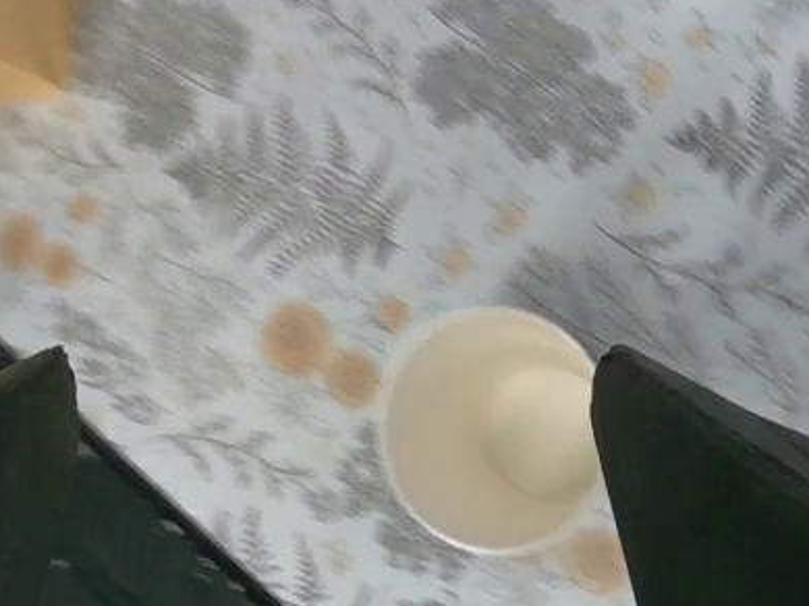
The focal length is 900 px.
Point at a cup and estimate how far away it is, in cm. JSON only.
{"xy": [486, 397], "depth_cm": 43.4}
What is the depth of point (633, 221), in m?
0.426
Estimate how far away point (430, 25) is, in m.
0.490
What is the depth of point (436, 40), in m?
0.487
